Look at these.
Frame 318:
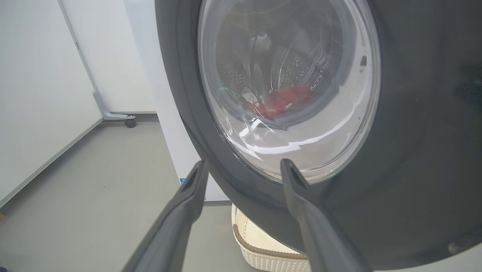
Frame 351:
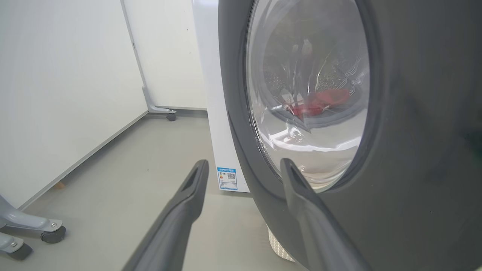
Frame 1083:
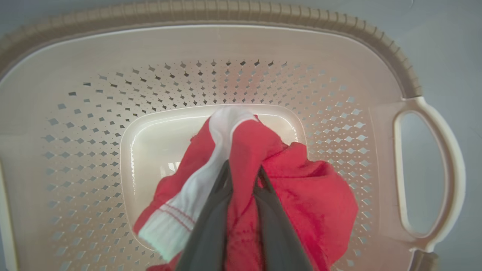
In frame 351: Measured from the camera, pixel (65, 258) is 16.3 inches away.
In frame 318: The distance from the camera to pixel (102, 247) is 17.6 inches.
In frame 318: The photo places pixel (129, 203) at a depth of 21.9 inches.
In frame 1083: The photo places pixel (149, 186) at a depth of 8.8 inches.
